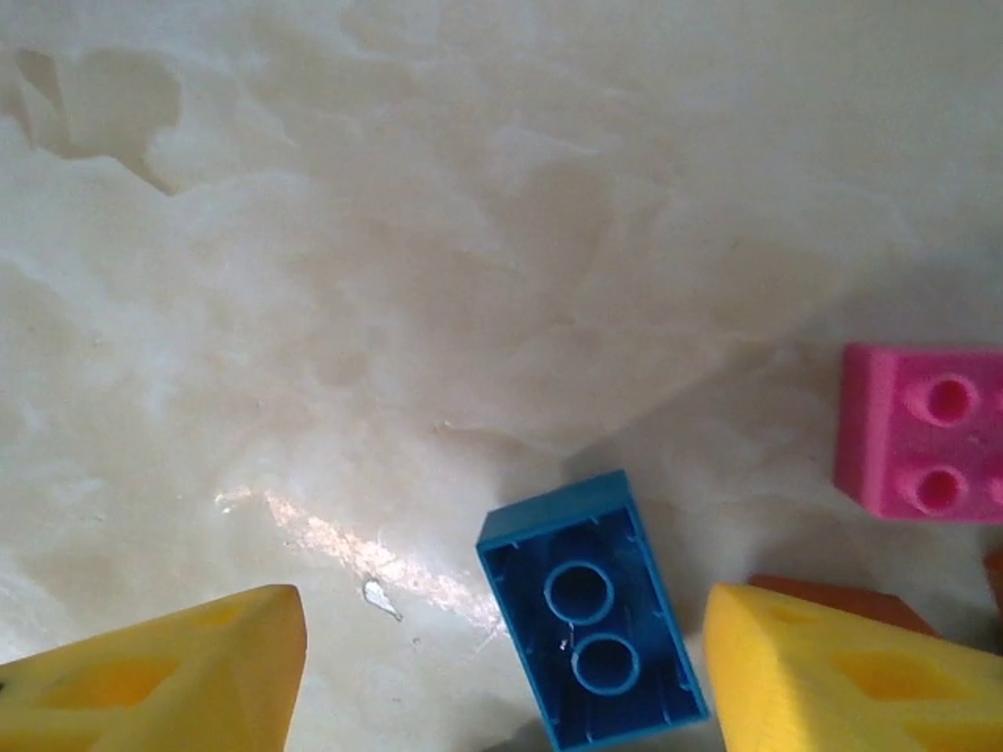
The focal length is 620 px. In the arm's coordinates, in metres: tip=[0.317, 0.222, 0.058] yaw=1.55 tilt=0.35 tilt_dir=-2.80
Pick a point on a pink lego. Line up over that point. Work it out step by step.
Pink lego: at (923, 431)
Spot straight below the gripper: (524, 542)
Error right in the picture ≈ 0.072 m
Error up in the picture ≈ 0.023 m
Picture right, in the arm's axes = (cos(yaw), sin(yaw)) = (cos(1.55), sin(1.55)) = (0.021, 1.000)
Picture up, in the arm's axes = (-sin(yaw), cos(yaw)) = (-1.000, 0.021)
Move = error right · picture right + error up · picture up = 0.072 · (0.021, 1.000) + 0.023 · (-1.000, 0.021) = (-0.021, 0.072) m
New position = tip + move = (0.317, 0.222) + (-0.021, 0.072) = (0.296, 0.294) m
Length of the move = √((-0.021)² + 0.072²) = 0.075 m
Lined up already (within 0.02 m)? 0.075 ≥ 0.02, so no
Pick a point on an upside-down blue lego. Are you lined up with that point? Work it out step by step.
Upside-down blue lego: at (596, 660)
Spot straight below the gripper: (524, 542)
Error right in the picture ≈ 0.015 m
Error up in the picture ≈ -0.025 m
Picture right, in the arm's axes = (cos(yaw), sin(yaw)) = (cos(1.55), sin(1.55)) = (0.021, 1.000)
Picture up, in the arm's axes = (-sin(yaw), cos(yaw)) = (-1.000, 0.021)
Move = error right · picture right + error up · picture up = 0.015 · (0.021, 1.000) + (-0.025) · (-1.000, 0.021) = (0.025, 0.014) m
New position = tip + move = (0.317, 0.222) + (0.025, 0.014) = (0.342, 0.236) m
Length of the move = √(0.025² + 0.014²) = 0.029 m
Lined up (within 0.02 m)? 0.029 ≥ 0.02, so no
